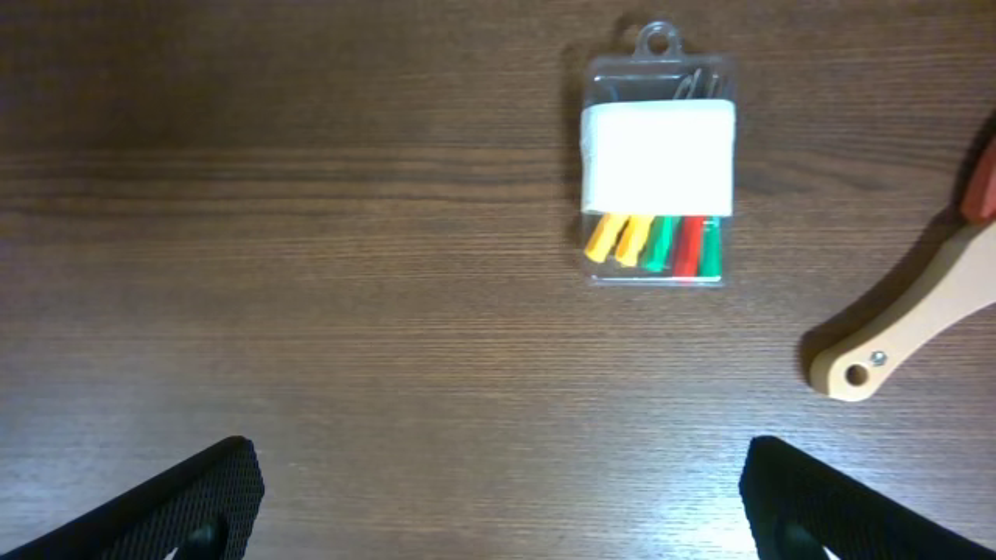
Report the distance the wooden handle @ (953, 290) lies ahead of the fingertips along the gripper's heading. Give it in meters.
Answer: roughly 0.147 meters
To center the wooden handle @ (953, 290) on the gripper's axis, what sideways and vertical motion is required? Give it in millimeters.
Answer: right 221 millimeters, down 34 millimeters
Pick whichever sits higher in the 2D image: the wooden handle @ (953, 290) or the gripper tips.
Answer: the wooden handle @ (953, 290)
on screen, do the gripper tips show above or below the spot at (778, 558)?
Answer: above
